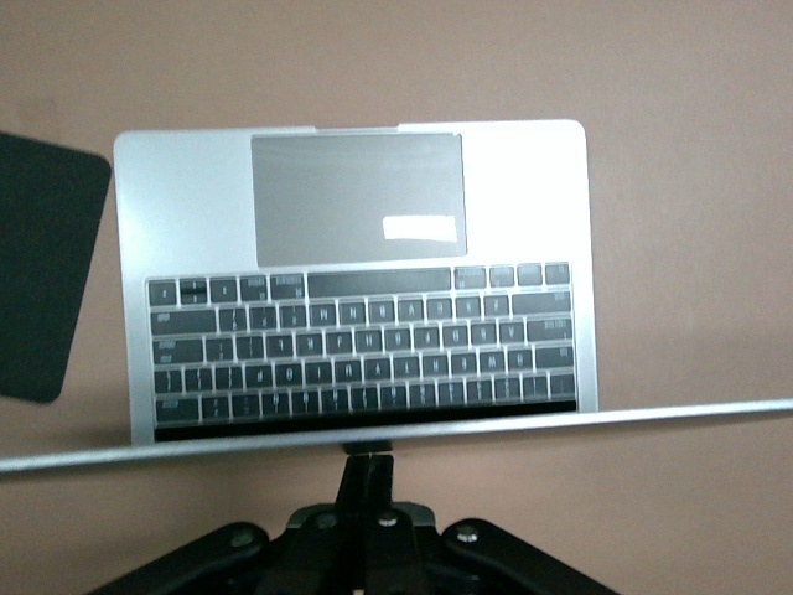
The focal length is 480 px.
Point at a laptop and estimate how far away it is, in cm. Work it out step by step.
Position in the image: (361, 265)
Edges: (123, 295), (591, 270)
Apparent size = √((591 − 123)² + (295 − 270)²) = 469 px
Actual size ≈ 30.1 cm
Depth = focal length × actual size ÷ apparent size = 480 × 30.1 ÷ 469 = 30.8 cm
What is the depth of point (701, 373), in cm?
33.2
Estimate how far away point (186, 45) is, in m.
0.31
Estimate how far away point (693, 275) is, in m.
0.33
